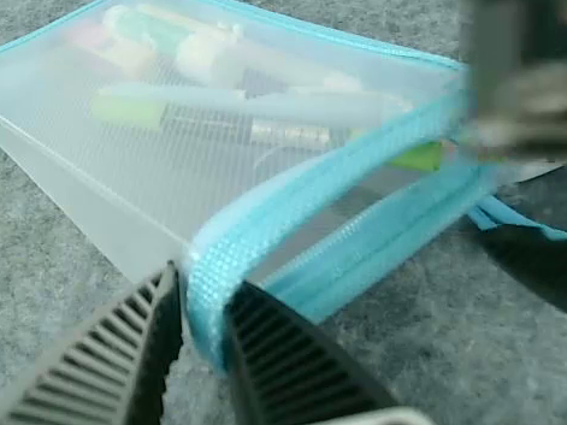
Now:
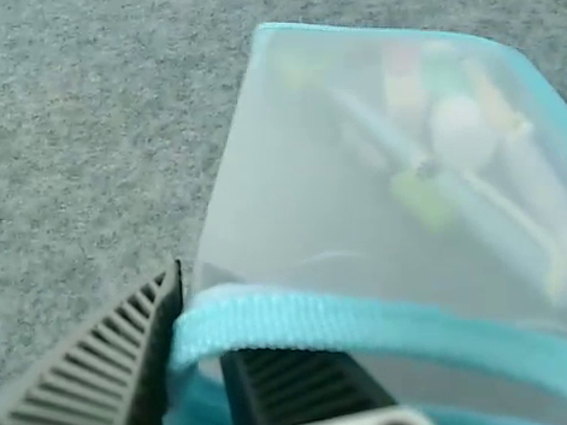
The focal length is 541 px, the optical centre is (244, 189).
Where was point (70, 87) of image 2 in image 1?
out of view
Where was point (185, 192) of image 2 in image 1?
[48, 203]
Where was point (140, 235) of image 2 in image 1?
[9, 258]
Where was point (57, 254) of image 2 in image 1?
out of view
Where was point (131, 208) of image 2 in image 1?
out of view
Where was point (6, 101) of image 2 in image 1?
out of view
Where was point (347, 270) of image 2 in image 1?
hidden
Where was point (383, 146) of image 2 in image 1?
[226, 113]
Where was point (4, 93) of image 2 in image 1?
out of view
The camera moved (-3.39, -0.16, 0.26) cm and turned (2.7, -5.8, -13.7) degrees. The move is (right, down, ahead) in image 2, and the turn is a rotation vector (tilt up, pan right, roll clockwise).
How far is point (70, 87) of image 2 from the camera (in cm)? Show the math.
Match in image 1: out of view, so can't triangulate
Depth by eye ≈ 28.0 cm
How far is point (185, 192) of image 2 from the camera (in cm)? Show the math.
Match in image 1: (48, 203)
Lens distortion: small
Without the rotation = (48, 203) rotated by (-2.7, 5.8, 13.7) degrees = (107, 188)
Shift in x = 107 - 185 = -78 px
Pixels from centre = 107 - 244 = -137 px
Depth = (focal length · move right - pixels from centre · move ahead) / shift = (541 · (-3.39) - (-137) · 0.26) / (-78) = (-1833.99 - (-35.62)) / (-78) = -1798.37 / (-78) = 23.1 cm
